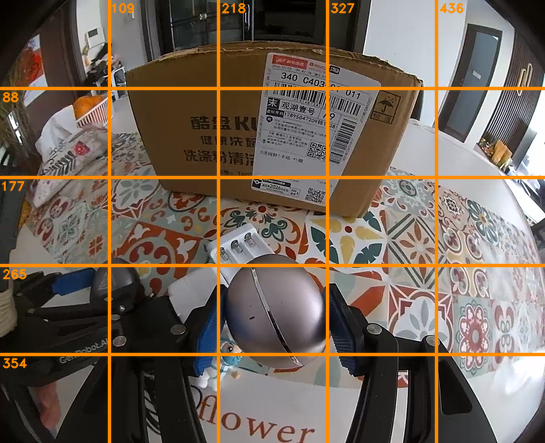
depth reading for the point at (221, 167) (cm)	18.2
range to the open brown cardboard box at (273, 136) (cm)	14.9
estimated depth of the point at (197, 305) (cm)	13.4
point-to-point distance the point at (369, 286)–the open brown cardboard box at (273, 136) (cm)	15.2
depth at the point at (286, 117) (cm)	13.3
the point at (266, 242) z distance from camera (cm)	19.7
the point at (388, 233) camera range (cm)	20.8
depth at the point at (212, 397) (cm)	12.0
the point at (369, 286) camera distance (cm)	17.4
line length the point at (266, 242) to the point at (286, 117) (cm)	11.2
